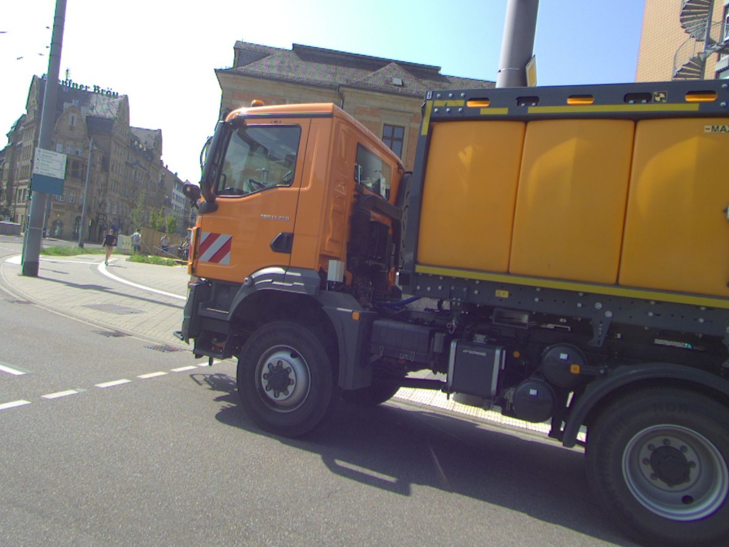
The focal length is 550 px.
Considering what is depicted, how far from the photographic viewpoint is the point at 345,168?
502cm

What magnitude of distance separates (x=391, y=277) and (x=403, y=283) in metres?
0.90

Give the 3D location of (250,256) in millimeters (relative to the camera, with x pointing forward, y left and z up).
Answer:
(5187, 1095, 159)

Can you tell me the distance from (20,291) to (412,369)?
38.9ft

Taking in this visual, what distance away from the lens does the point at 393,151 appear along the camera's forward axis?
6.21m

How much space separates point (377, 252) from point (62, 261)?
75.4 ft

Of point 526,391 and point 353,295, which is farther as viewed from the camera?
point 353,295

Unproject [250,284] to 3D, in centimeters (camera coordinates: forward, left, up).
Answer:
(518, 109, -10)

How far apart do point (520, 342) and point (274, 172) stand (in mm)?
2654

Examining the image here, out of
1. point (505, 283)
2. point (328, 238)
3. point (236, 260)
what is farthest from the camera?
point (236, 260)

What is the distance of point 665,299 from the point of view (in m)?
3.87

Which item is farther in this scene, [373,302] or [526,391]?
[373,302]

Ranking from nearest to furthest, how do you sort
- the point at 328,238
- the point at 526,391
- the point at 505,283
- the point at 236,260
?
the point at 505,283 < the point at 526,391 < the point at 328,238 < the point at 236,260

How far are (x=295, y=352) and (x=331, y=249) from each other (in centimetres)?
96

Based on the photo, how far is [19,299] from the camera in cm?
1173

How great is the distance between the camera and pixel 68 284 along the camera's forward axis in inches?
598

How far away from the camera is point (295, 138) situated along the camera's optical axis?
522cm

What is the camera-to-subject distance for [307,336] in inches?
196

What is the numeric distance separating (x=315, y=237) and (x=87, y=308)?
8.69 meters

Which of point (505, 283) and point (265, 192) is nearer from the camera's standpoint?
point (505, 283)

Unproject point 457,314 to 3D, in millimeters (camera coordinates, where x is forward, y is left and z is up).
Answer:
(6127, -1013, -430)

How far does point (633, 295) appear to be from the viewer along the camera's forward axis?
3.94 m

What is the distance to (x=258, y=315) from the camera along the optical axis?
5.39m
